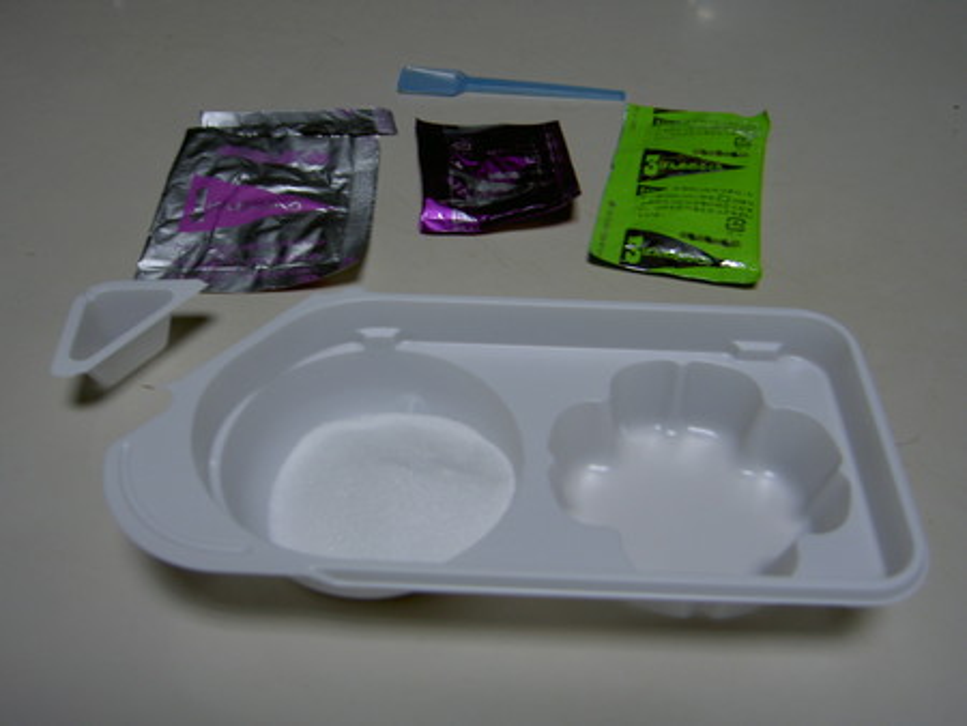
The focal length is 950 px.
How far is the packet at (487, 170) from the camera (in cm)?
27.9
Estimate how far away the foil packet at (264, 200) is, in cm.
27.5
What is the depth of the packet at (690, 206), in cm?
28.0
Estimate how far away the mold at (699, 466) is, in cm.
18.7
